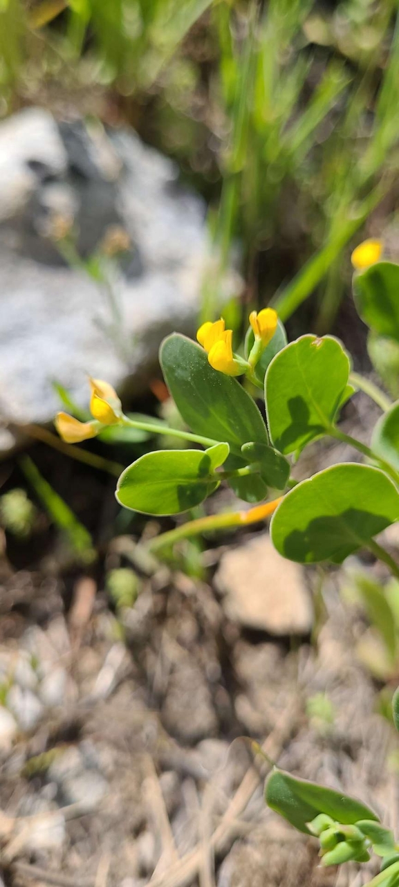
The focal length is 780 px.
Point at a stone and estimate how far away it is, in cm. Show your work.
Position in the image: (264, 589)
Edges: (226, 552), (308, 632)
Apparent size = sqrt((308 - 226)^2 + (632 - 552)^2) = 115 px
Physical size ≈ 3.3 cm
Distance from the camera = focal length * physical size / apparent size = 780 * 3.3 / 115 = 22.4 cm
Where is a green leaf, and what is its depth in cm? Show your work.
Position in the image: (209, 396)
Edges: (163, 342), (259, 442)
Apparent size = sqrt((259 - 163)^2 + (442 - 342)^2) = 139 px
Physical size ≈ 2.4 cm
Distance from the camera = focal length * physical size / apparent size = 780 * 2.4 / 139 = 13.5 cm
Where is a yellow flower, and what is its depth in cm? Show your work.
Position in the image: (98, 412)
Edges: (63, 439), (115, 393)
Apparent size = sqrt((115 - 63)^2 + (439 - 393)^2) = 69 px
Physical size ≈ 1.3 cm
Distance from the camera = focal length * physical size / apparent size = 780 * 1.3 / 69 = 14.7 cm
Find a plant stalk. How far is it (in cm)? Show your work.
Position in the image: (214, 524)
Edges: (148, 546), (283, 497)
Apparent size = sqrt((283 - 148)^2 + (546 - 497)^2) = 144 px
Physical size ≈ 3.5 cm
Distance from the camera = focal length * physical size / apparent size = 780 * 3.5 / 144 = 19.0 cm
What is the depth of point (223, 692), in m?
0.21
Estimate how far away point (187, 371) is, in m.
0.14
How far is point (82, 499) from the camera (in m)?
0.24
